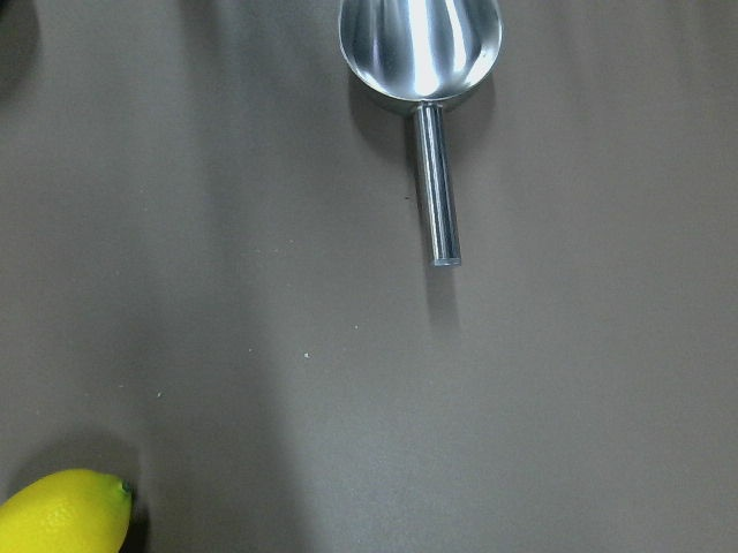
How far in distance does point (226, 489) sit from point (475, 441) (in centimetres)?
16.4

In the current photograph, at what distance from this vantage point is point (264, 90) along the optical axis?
34.6 centimetres

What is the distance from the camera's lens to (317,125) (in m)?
0.35

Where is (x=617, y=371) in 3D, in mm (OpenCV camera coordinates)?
(163, 64, 352)

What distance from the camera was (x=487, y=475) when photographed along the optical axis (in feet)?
1.14

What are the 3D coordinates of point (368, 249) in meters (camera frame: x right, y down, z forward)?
(-0.001, -0.017, 0.347)

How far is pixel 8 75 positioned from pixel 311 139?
0.651 ft

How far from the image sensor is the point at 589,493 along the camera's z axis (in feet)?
1.15

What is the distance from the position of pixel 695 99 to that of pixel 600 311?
0.514ft

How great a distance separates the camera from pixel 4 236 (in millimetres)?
339

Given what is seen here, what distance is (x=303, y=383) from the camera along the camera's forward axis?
345 mm

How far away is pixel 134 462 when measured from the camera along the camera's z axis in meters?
0.34

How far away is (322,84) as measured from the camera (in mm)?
347

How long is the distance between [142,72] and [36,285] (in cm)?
15.3

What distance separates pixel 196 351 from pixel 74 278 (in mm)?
91

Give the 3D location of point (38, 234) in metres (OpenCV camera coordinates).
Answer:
(-0.212, -0.026, 0.339)

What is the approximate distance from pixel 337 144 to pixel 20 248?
0.21 meters

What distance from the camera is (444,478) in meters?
0.35
